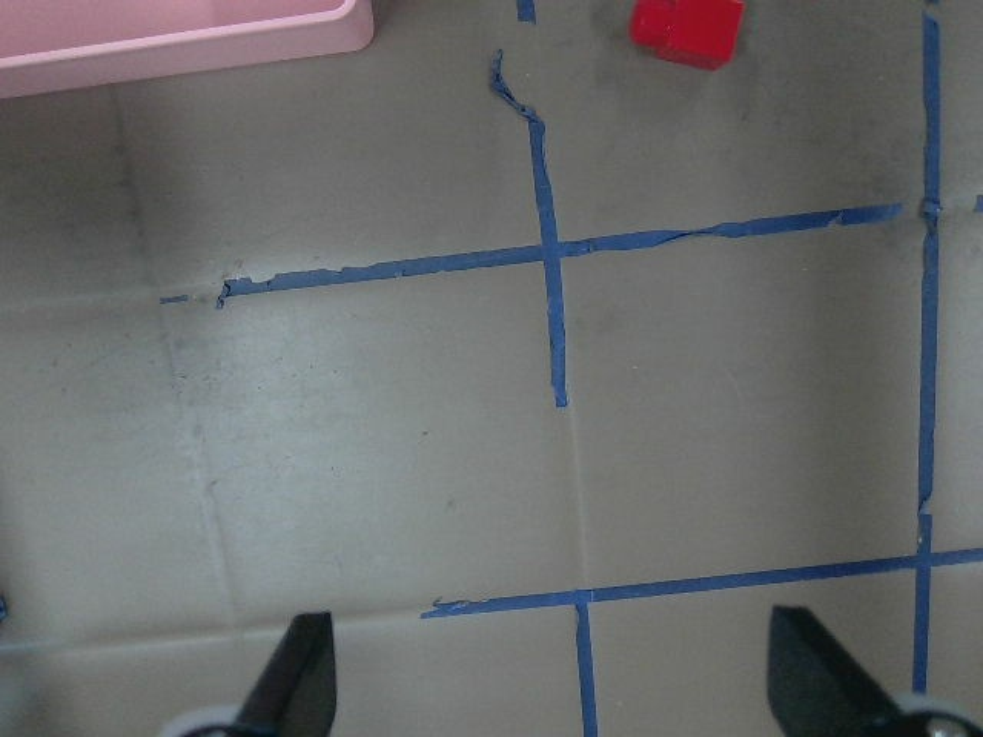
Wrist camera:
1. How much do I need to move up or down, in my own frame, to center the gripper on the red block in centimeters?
Nudge it 21.6 cm up.
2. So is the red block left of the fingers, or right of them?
Looks like right.
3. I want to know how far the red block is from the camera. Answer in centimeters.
39.2 cm or so.
